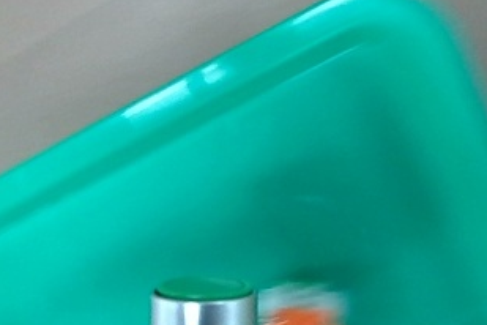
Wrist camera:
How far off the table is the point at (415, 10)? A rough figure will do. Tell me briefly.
It's 3 centimetres up.
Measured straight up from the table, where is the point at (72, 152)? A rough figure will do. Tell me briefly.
It's 3 centimetres up.
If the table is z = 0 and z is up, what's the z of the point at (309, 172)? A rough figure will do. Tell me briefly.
Its height is 0 centimetres.
